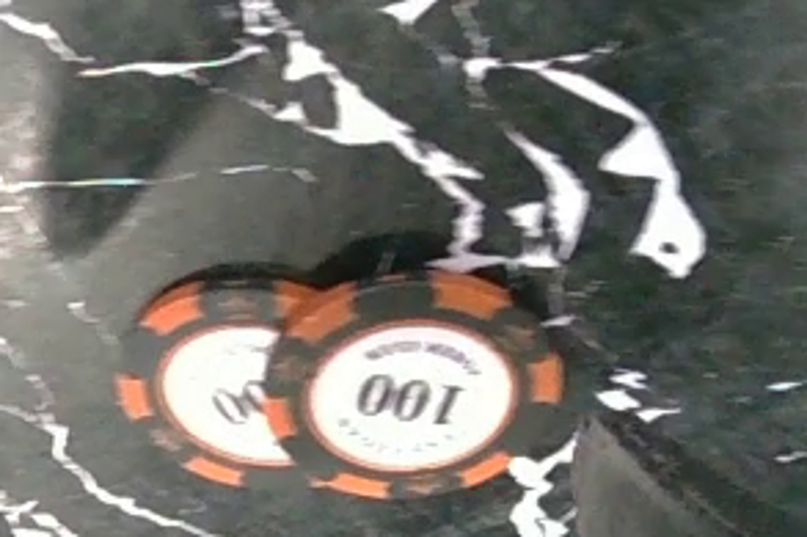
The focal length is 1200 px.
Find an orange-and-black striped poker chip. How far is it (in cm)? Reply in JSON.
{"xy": [411, 378], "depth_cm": 16.2}
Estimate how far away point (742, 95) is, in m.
0.131
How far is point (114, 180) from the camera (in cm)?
14.8
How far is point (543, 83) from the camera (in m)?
0.133
